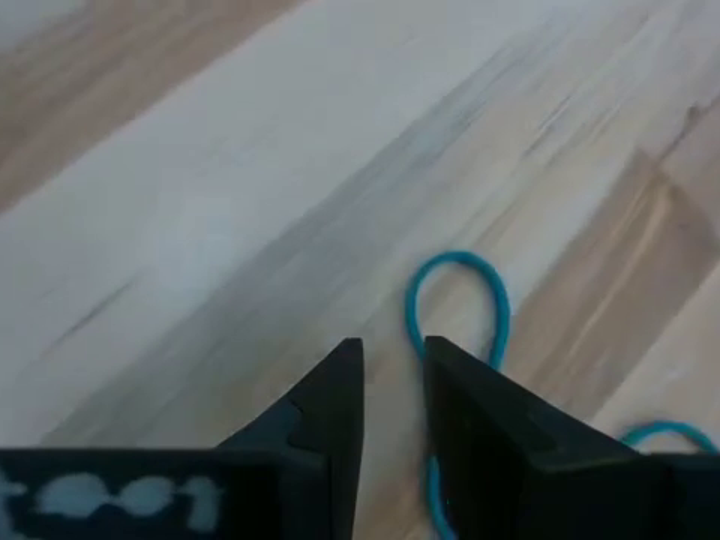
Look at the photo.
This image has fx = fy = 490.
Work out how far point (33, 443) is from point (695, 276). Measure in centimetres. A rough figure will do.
roughly 17 cm
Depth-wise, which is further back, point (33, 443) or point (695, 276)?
point (695, 276)
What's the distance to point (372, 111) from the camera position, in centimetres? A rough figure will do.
roughly 13 cm
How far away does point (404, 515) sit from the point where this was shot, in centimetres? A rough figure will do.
roughly 11 cm
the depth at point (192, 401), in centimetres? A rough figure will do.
roughly 11 cm
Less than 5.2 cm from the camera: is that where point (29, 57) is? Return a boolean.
false
